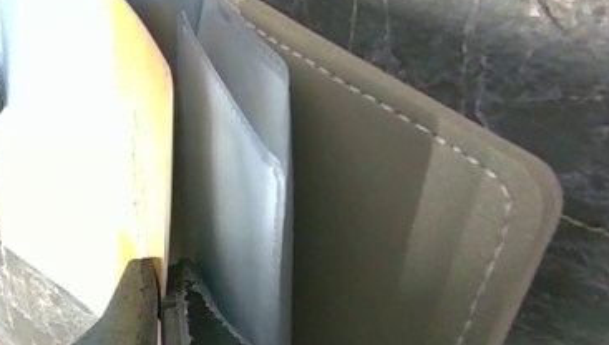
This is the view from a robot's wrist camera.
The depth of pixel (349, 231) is 0.13 metres.
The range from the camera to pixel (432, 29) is 0.11 metres.
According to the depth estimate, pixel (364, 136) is 0.12 metres from the camera.
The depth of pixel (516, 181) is 0.11 metres.
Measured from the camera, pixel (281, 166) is 0.12 metres away.
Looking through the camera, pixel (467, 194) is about 0.11 metres away.
